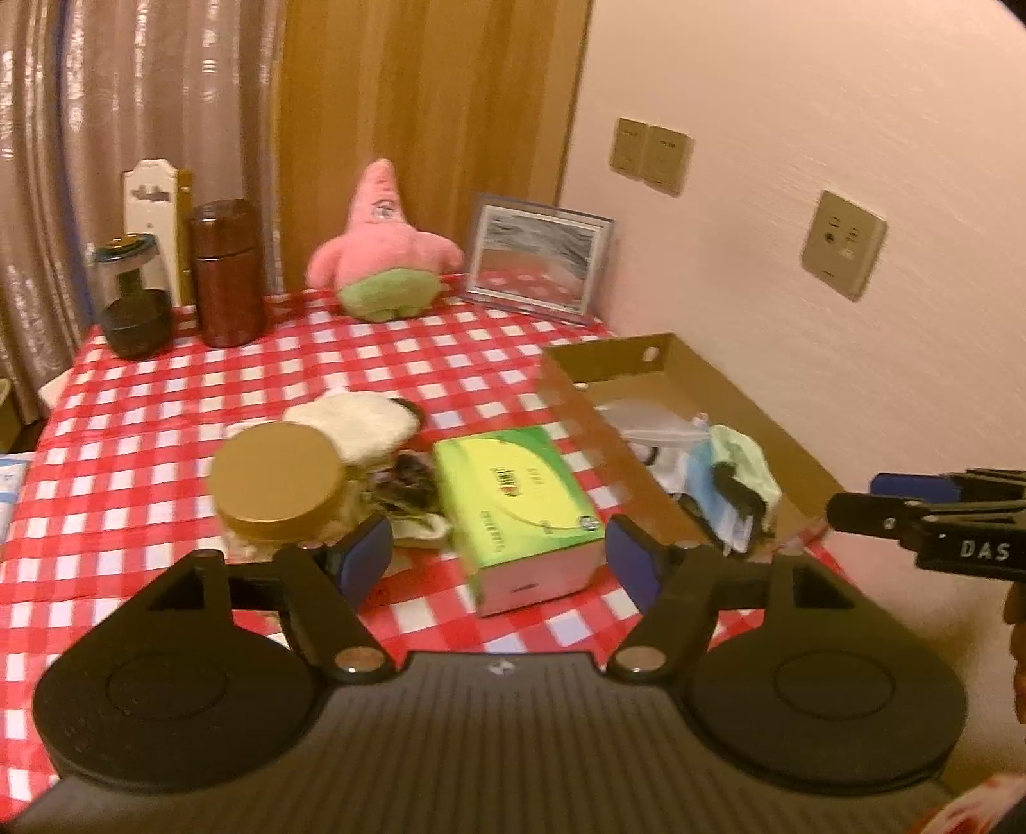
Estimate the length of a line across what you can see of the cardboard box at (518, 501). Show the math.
Actual size ≈ 14.2 cm
Endpoints: (498, 431), (547, 599)
Apparent size = √((547 − 498)² + (599 − 431)²) = 175 px
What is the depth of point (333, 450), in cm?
29.8
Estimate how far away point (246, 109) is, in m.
1.10
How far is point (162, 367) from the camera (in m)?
0.54
